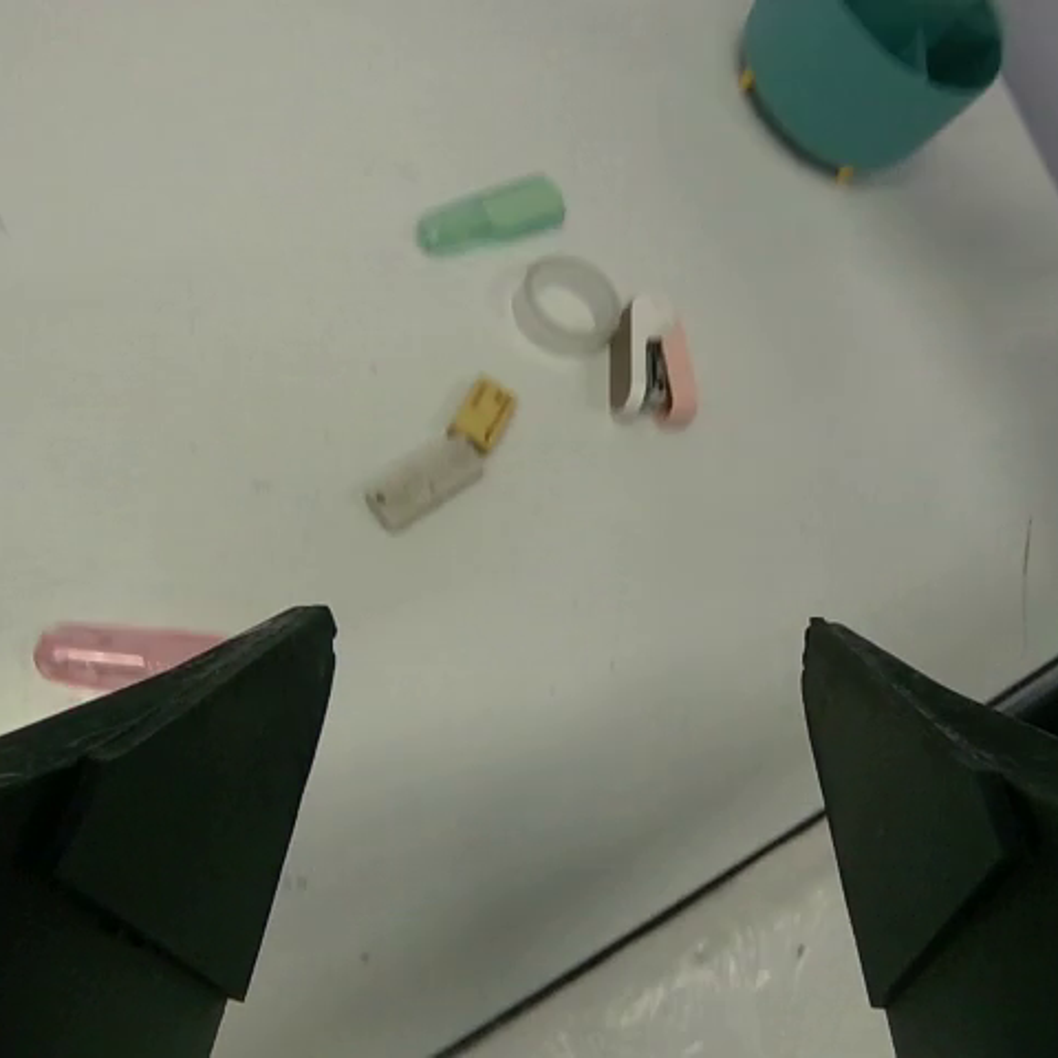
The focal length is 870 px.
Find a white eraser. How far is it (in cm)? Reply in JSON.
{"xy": [448, 463], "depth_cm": 39.2}
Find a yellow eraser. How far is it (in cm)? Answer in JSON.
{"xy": [488, 408], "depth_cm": 40.8}
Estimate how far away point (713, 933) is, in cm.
39.2
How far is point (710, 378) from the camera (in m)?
0.485
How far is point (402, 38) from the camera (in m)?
0.459
